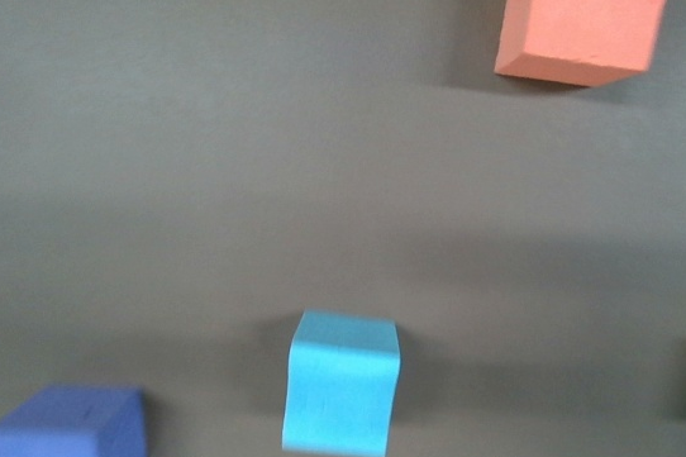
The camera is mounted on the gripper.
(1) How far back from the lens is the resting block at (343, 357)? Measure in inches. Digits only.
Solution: 10.4
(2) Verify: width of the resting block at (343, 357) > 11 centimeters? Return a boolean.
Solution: false
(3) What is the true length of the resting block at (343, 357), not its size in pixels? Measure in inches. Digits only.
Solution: 3.2
